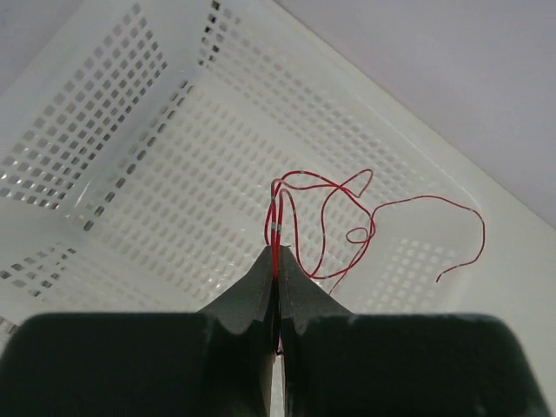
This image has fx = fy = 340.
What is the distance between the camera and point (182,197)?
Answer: Estimated at 12.9 inches.
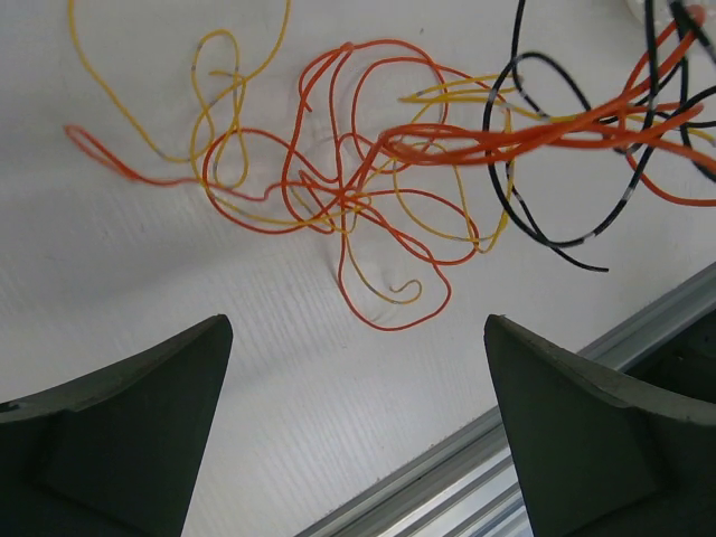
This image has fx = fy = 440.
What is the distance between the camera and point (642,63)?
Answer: Estimated at 12.1 inches.
